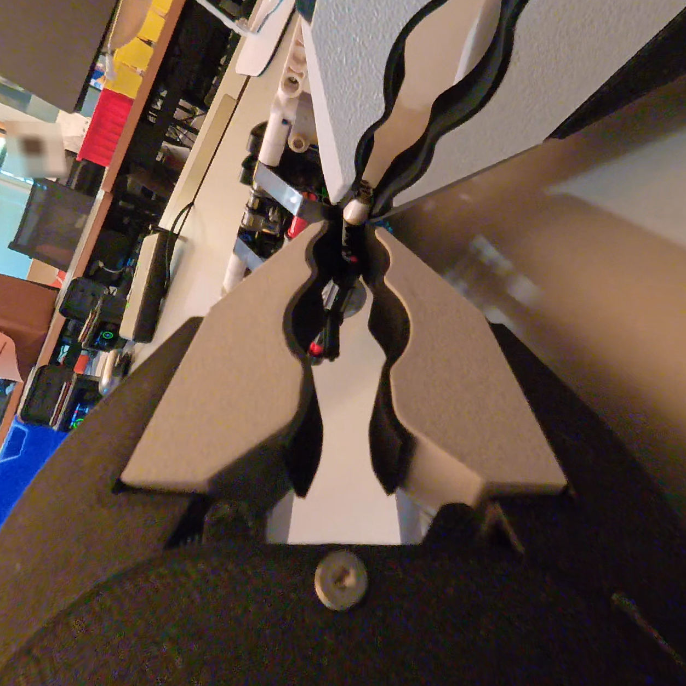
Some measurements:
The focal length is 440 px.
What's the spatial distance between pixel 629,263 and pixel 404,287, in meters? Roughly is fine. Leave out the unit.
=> 0.06
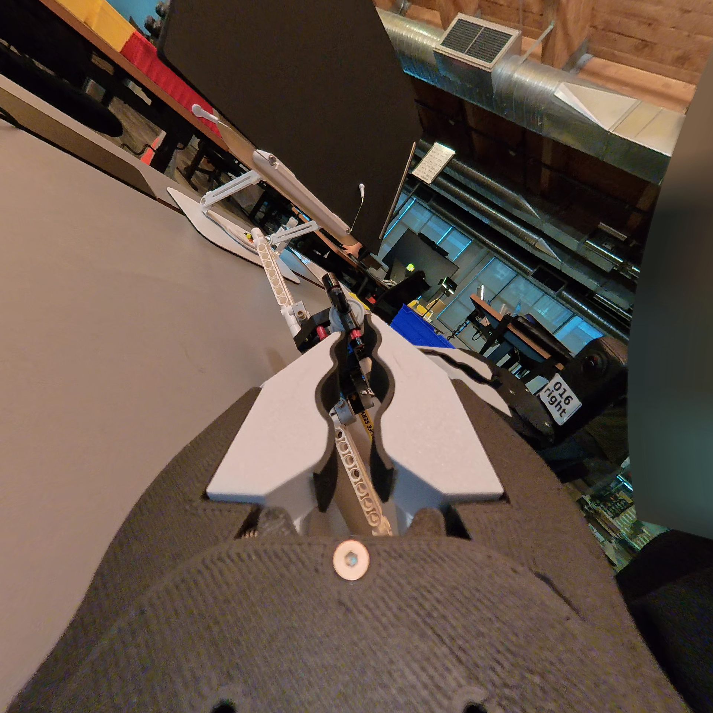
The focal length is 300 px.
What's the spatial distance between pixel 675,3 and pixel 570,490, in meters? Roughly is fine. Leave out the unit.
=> 4.66
